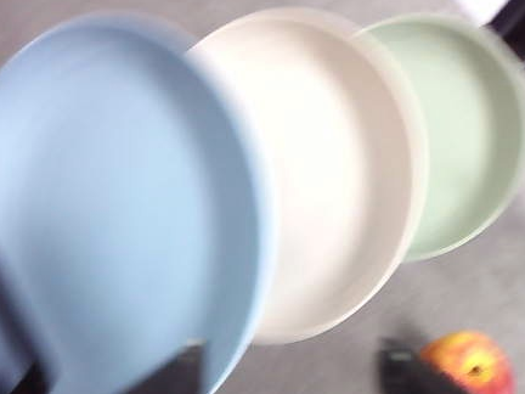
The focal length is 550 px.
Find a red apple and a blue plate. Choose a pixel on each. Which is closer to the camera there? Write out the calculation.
Red apple: pixel (469, 366), depth: about 40.5 cm
Blue plate: pixel (103, 197), depth: about 29.1 cm
Comparison: 29.1 < 40.5
Closer to the camera: blue plate
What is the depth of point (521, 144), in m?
0.432
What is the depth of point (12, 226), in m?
0.309
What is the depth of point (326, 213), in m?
0.352
